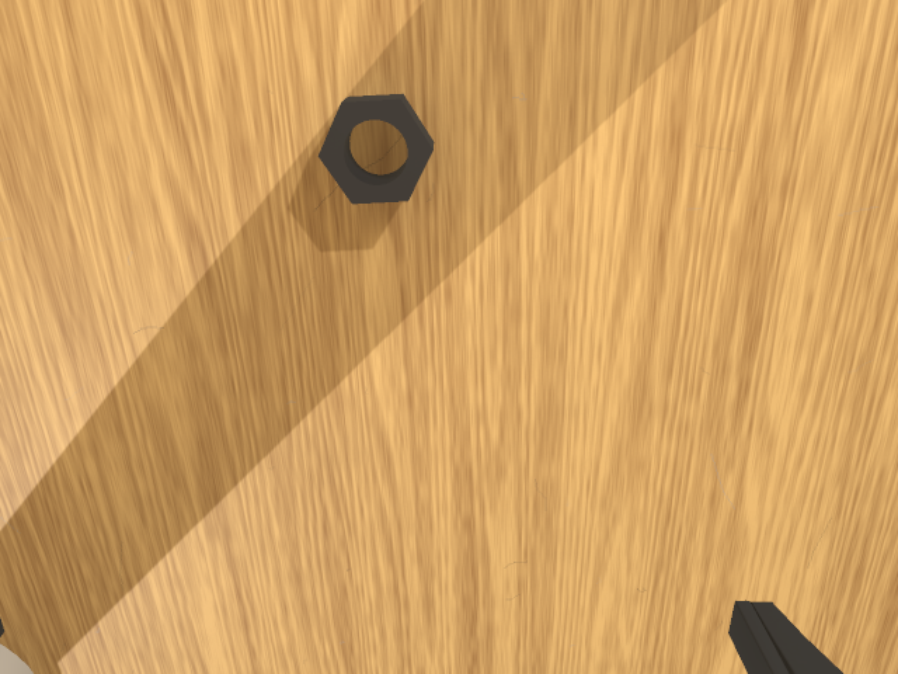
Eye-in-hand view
Right or left: which way to slide the gripper toward the spot at pixel (794, 256)? right
Right or left: which way to slide the gripper toward the spot at pixel (267, 372)? left
Right or left: which way to slide the gripper toward the nut? left
Right or left: which way to slide the gripper toward the spot at pixel (783, 218)? right
Looking down the gripper's axis, how far ahead of the tips is the nut? In inches, please. 6.3
In the direction the gripper is pointing, how far off is the spot at pixel (794, 256)? In inches, please. 6.9
Robot, how far forward along the approach axis is the spot at pixel (267, 372) from your fingertips? In inches, please. 6.9
